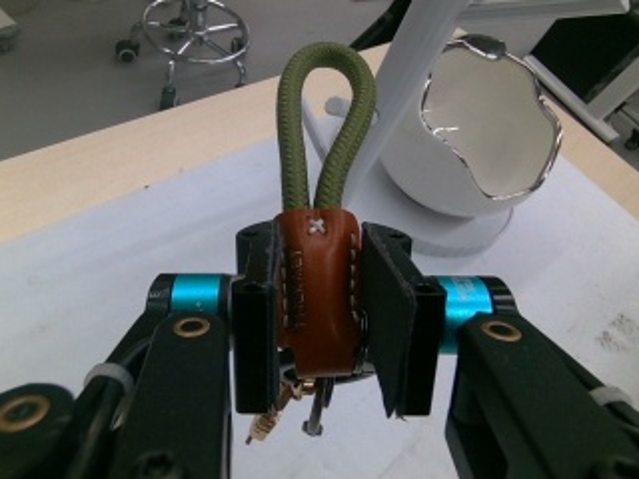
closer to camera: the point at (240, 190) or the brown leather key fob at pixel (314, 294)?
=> brown leather key fob at pixel (314, 294)
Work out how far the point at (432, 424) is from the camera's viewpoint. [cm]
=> 27.8
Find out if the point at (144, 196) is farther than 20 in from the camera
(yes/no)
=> no
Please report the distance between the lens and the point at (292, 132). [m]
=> 0.119
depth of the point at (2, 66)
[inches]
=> 43.2
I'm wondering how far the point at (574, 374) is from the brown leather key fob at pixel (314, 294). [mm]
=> 49
